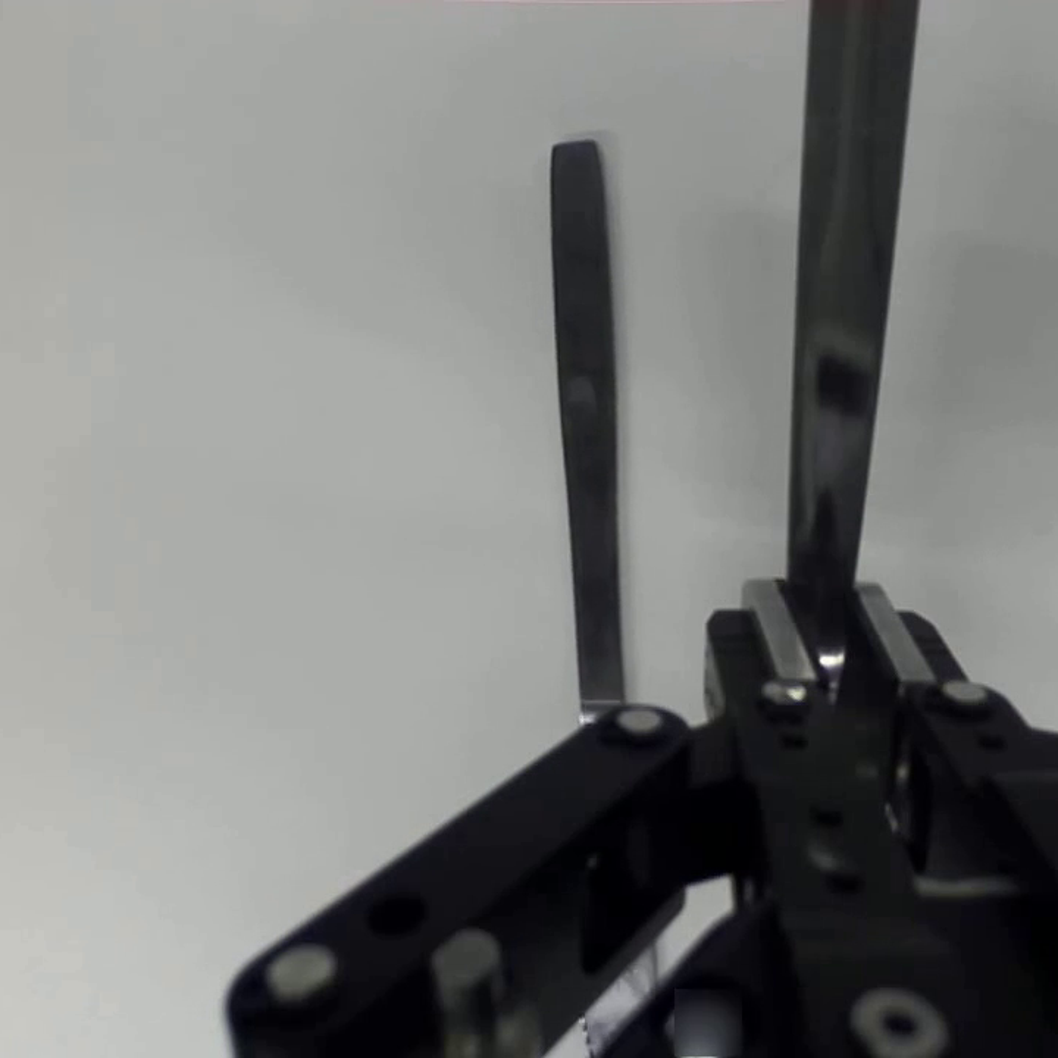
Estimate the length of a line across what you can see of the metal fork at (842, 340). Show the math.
Actual size ~ 1.4 cm
Edge pixels: (794, 338), (884, 342)
Apparent size = sqrt((884 - 794)**2 + (342 - 338)**2) = 90 px
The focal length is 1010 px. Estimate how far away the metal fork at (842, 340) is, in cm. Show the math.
Distance = focal length * actual size / apparent size = 1010 * 1.4 / 90 = 15.7 cm
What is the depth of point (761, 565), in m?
0.20
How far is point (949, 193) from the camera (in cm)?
18.7
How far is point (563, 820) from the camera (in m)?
0.10
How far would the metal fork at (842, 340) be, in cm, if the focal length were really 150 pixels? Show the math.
Distance = focal length * actual size / apparent size = 150 * 1.4 / 90 = 2.3 cm
